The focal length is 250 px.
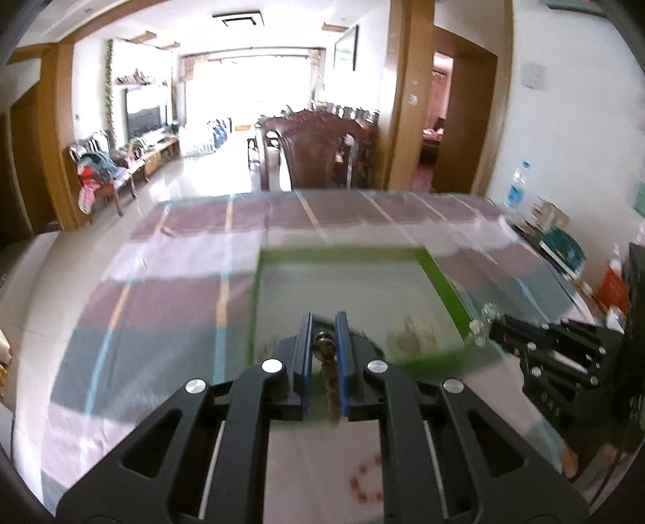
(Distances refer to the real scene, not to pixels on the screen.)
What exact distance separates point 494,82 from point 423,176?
192.6cm

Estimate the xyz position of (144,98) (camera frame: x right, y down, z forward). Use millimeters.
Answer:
(-3058, -2681, 2757)

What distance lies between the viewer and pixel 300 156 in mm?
948

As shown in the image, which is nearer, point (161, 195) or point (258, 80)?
point (161, 195)

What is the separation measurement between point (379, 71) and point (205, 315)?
113.74 inches

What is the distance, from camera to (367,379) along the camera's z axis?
0.073m

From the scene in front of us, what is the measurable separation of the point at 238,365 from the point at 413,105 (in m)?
2.338

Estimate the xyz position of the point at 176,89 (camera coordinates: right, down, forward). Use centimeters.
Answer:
(-315.5, -358.5, 376.1)

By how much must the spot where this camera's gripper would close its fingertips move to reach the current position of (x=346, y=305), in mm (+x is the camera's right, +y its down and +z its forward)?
(36, 41, 241)

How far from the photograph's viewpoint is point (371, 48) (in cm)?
221.2

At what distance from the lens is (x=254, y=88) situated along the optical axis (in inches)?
169.59

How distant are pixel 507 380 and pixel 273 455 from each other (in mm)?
337

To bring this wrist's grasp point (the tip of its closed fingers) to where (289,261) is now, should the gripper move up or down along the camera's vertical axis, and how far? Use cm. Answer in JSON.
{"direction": "up", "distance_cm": 2.5}

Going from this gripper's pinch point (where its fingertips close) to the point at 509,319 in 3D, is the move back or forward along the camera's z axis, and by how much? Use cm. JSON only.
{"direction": "forward", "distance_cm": 2.6}

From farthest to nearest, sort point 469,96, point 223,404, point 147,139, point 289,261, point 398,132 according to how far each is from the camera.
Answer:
point 147,139 → point 469,96 → point 398,132 → point 289,261 → point 223,404

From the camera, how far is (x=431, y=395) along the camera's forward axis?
6.7cm

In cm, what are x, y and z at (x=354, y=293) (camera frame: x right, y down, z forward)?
(5.2, 6.1, 39.6)

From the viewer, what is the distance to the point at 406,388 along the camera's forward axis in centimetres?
6.4

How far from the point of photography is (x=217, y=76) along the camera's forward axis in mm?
3931

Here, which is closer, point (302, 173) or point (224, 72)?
point (302, 173)

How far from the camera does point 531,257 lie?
20.74 inches

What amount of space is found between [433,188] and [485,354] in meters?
3.421

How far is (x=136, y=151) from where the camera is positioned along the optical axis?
2528 mm

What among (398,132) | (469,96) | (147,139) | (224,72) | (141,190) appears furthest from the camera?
(224,72)

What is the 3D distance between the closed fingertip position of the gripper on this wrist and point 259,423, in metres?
0.081

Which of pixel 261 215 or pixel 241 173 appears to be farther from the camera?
pixel 241 173

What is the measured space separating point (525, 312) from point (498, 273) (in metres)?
0.122
